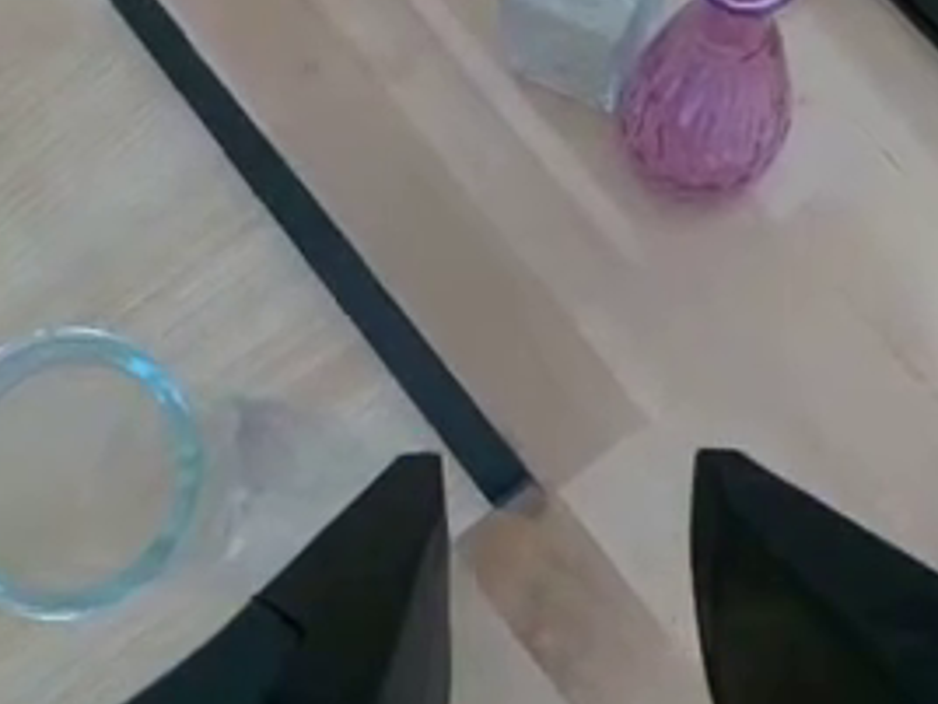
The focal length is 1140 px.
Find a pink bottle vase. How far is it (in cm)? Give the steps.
Location: (708, 82)
Opposite edges: (667, 27), (789, 88)
Size in pixels = sqrt((789 - 667)^2 + (88 - 27)^2) = 136 px
Real size ≈ 4.9 cm
Depth = focal length * real size / size in pixels = 1140 * 4.9 / 136 = 41.1 cm
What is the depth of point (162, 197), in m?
0.348
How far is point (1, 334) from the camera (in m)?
0.346
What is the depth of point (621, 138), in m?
0.487
